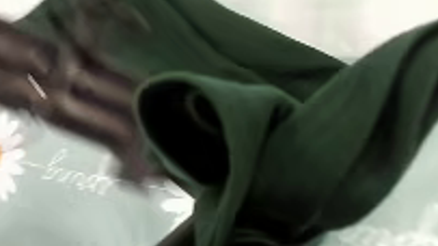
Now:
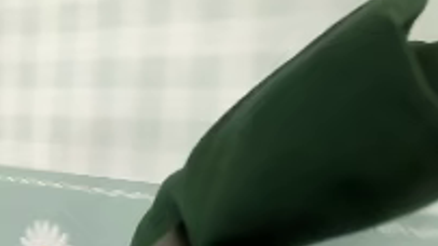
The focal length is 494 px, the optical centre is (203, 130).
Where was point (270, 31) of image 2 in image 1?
out of view
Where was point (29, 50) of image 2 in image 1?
out of view
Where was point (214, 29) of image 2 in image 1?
out of view
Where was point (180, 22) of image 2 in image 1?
out of view
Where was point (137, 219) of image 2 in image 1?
hidden
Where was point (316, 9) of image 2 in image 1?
out of view
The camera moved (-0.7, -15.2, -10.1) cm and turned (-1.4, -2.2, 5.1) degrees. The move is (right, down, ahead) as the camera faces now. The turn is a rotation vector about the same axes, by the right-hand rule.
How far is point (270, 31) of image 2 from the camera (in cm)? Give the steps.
Same point in image 1: out of view, so can't triangulate
Depth ≈ 52.6 cm
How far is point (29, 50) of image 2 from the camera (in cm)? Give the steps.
Same point in image 1: out of view, so can't triangulate
Depth ≈ 71.8 cm
